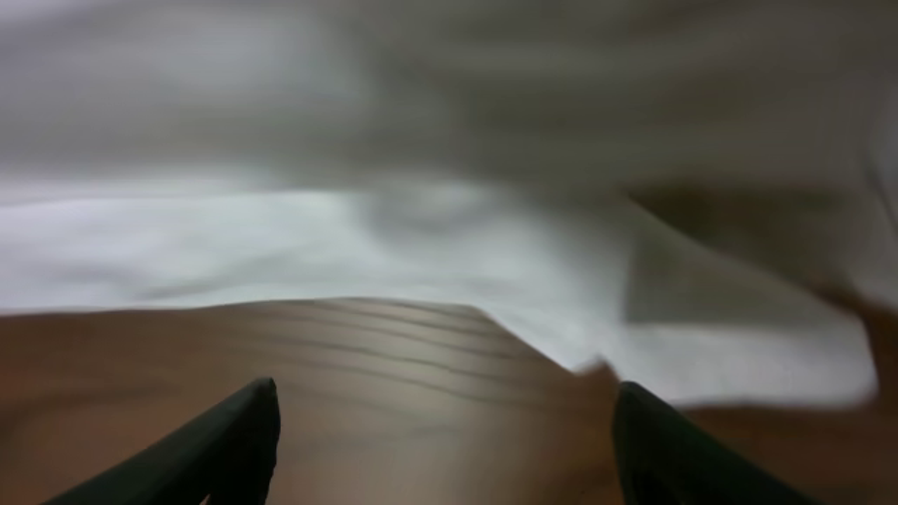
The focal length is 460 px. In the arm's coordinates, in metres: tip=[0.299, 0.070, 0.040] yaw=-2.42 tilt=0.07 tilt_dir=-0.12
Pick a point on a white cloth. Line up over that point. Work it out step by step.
White cloth: pixel (587, 167)
Going straight down, the gripper lands at: (453, 298)
Offset right in the image ≈ 0.036 m
Offset up in the image ≈ 0.043 m
Image right, in the arm's axes = (cos(yaw), sin(yaw)) = (cos(-2.42), sin(-2.42)) = (-0.751, -0.661)
Image up, in the arm's axes = (-sin(yaw), cos(yaw)) = (0.661, -0.751)
Move = offset right × image right + offset up × image up = 0.036 × (-0.751, -0.661) + 0.043 × (0.661, -0.751) = (0.001, -0.056) m
Target = tip + move = (0.299, 0.070) + (0.001, -0.056) = (0.300, 0.014) m
Length of the move = √(0.001² + (-0.056)²) = 0.056 m
Lined up to begin with (within 0.02 m)? 0.056 ≥ 0.02, so no
